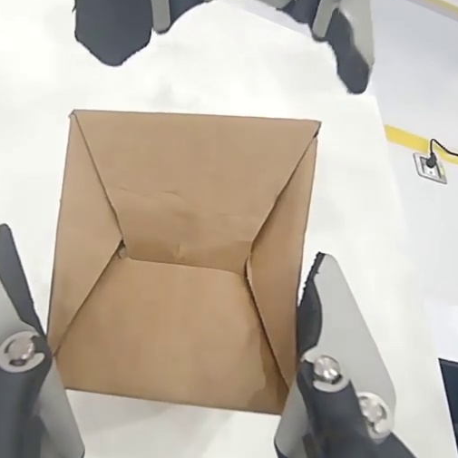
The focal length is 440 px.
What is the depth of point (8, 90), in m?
0.374
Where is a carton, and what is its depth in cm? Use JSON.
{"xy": [183, 185], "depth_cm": 12.4}
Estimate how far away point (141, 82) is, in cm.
43.2
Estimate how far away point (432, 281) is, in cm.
129.2
